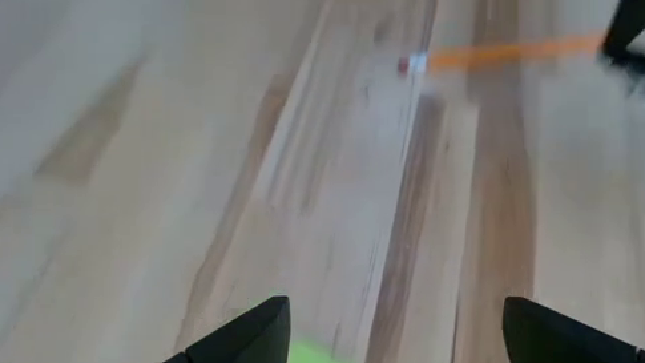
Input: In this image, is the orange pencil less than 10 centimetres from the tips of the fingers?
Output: Nope.
